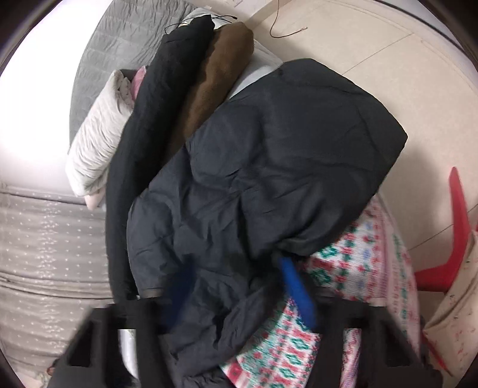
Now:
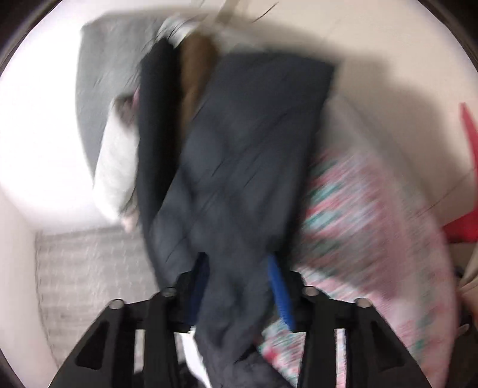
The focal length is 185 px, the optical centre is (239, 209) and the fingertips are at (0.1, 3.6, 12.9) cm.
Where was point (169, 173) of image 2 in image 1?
[156, 160]
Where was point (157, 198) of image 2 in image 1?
[135, 183]
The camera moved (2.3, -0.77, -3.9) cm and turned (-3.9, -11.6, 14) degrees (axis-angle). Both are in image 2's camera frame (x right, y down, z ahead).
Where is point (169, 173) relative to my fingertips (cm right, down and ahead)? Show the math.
In image 1: (156, 160)
Lens distortion: too large to triangulate
Depth by eye ≈ 27.8 cm
Right of the camera ≈ -11.2 cm
Down from the camera ≈ -5.9 cm
From the fingertips = (right, down, depth) - fingertips = (-11.2, -5.9, 27.8) - (0.1, 3.6, 12.9) = (-11.3, -9.5, 14.9) cm
Is that point where the fingertips would close? no
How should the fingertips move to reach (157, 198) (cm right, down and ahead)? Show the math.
In image 1: (135, 183)
Lens distortion: too large to triangulate
Depth by eye ≈ 29.0 cm
Right of the camera ≈ -13.7 cm
Down from the camera ≈ -1.9 cm
From the fingertips = (right, down, depth) - fingertips = (-13.7, -1.9, 29.0) - (0.1, 3.6, 12.9) = (-13.8, -5.5, 16.1) cm
Is that point where the fingertips would close? no
